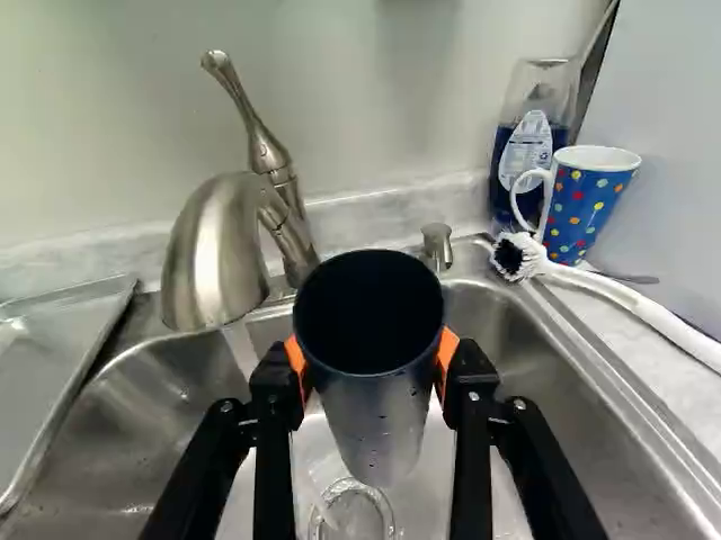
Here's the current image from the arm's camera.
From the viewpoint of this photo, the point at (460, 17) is 12.4 in away.
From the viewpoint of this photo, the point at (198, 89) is 12.3 in away.
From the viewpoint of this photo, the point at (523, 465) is 4.3 in away.
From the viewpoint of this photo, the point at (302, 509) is 14.3 in away.
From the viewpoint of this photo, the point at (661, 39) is 9.9 in away.
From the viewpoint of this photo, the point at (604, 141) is 13.3 in away.
